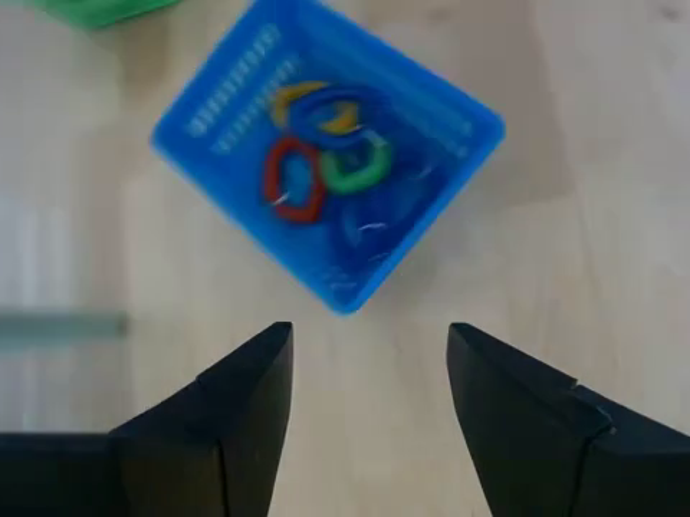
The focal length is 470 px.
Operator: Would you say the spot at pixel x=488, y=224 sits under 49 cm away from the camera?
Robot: Yes
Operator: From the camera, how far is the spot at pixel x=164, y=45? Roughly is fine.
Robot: About 33 cm
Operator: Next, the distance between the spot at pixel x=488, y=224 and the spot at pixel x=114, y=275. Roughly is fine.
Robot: About 25 cm
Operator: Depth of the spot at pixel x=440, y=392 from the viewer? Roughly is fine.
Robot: About 25 cm
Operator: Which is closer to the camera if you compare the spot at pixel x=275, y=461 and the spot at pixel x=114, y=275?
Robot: The spot at pixel x=275, y=461
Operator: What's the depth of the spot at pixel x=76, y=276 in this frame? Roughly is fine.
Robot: About 32 cm
